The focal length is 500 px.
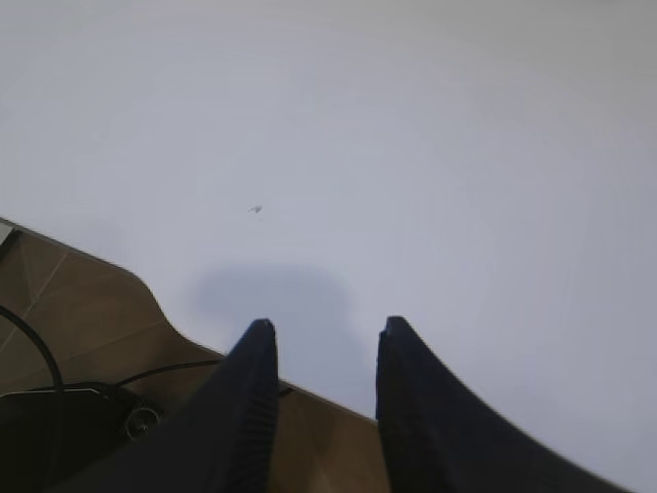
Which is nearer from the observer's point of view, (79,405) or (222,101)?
(222,101)

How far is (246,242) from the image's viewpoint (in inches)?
13.24

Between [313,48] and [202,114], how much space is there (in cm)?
10.7

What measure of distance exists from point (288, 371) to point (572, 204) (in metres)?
0.226

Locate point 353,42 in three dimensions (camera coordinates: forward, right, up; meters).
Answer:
(0.416, 0.019, 0.152)

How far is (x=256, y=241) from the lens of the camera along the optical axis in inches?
13.26

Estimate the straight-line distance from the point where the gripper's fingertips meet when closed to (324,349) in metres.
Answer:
0.194

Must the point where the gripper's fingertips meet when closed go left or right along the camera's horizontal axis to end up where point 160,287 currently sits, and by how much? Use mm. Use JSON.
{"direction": "left", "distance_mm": 107}

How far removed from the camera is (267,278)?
32.6 centimetres

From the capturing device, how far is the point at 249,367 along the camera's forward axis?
92mm

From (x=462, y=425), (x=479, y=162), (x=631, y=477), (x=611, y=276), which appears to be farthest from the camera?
(x=479, y=162)

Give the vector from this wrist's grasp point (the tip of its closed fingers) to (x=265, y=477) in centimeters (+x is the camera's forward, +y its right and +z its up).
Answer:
(-2.1, -1.2, -2.4)

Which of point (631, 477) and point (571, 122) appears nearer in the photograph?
point (631, 477)

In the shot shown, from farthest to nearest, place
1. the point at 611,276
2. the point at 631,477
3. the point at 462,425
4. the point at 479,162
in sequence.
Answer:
1. the point at 479,162
2. the point at 611,276
3. the point at 631,477
4. the point at 462,425

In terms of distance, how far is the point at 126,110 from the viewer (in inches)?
14.97

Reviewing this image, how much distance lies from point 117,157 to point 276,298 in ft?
0.515

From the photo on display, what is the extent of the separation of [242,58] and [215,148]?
8.7 centimetres

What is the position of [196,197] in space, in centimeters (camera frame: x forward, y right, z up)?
(35.0, -9.3, 2.0)

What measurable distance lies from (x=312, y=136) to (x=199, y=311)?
0.494 ft

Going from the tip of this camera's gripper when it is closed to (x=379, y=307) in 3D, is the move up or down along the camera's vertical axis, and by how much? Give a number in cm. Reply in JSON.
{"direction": "down", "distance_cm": 2.6}

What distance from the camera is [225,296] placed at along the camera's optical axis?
320 mm

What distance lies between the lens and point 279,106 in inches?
15.16

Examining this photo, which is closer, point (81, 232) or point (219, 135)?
point (81, 232)

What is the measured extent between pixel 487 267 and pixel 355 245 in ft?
0.289

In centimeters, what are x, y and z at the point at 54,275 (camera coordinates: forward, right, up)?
(105.3, -57.1, -10.1)

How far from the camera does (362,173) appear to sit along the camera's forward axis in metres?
0.362

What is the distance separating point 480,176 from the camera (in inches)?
14.34
